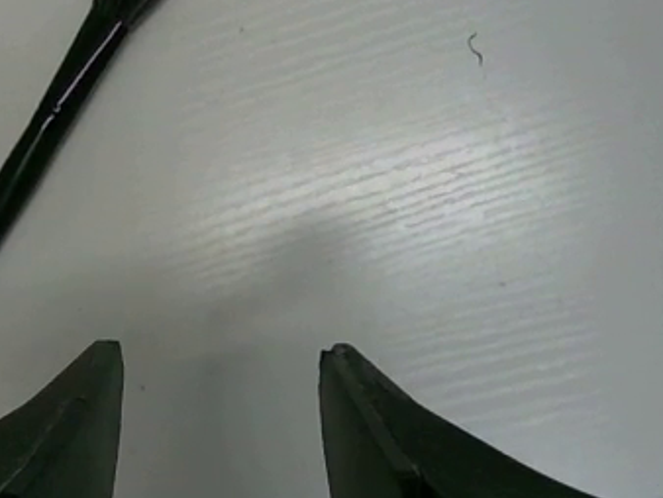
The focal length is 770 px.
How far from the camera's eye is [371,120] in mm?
238

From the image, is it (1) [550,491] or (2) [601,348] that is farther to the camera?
(2) [601,348]

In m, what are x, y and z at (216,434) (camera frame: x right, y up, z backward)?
(-0.036, -0.057, -0.236)

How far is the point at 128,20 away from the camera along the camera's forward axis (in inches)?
9.03

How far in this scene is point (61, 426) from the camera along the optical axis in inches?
3.78

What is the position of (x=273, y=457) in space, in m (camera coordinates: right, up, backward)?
(-0.018, -0.064, -0.236)

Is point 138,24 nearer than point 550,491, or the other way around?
point 550,491

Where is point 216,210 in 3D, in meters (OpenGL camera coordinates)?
(-0.036, 0.012, -0.236)

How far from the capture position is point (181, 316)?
0.773 feet

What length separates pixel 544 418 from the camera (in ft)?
0.783

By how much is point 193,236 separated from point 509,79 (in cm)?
10.6

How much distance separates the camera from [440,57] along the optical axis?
0.239m

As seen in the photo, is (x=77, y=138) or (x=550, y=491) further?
(x=77, y=138)

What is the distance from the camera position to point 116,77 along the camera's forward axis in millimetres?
235

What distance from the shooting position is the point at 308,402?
237 mm

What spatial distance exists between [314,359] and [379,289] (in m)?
0.029

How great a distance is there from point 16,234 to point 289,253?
8.6cm

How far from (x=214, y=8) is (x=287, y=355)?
110 mm

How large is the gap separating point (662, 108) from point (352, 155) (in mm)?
92

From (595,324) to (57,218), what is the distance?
166mm

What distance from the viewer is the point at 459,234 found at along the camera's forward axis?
238 millimetres
